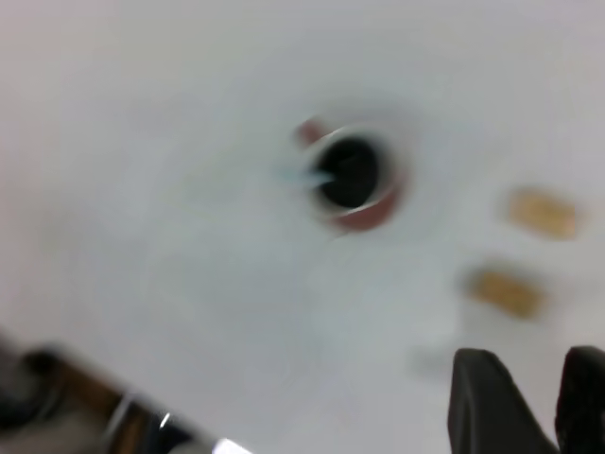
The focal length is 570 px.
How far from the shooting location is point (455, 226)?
22.61 inches

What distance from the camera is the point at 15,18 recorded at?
73.8cm

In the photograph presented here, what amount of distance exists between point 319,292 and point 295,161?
0.473ft

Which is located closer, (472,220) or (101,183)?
(472,220)

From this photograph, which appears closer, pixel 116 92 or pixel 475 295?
pixel 475 295

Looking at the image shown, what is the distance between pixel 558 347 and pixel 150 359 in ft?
1.37

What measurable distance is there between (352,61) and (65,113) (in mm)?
352

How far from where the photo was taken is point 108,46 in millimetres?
699

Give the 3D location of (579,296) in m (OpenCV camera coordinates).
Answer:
(0.264, 0.060, 0.542)

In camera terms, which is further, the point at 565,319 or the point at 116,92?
the point at 116,92

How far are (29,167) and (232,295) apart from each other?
1.004 ft

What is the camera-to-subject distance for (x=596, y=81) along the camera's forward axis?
0.55 m

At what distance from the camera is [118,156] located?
0.68m

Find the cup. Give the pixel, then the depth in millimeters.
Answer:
(354, 180), 574 millimeters

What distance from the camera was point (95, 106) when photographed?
693 mm

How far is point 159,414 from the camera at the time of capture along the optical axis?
2.092 ft

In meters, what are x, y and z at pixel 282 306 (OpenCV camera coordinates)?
(-0.016, 0.080, 0.610)

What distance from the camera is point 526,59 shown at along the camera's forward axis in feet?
1.87
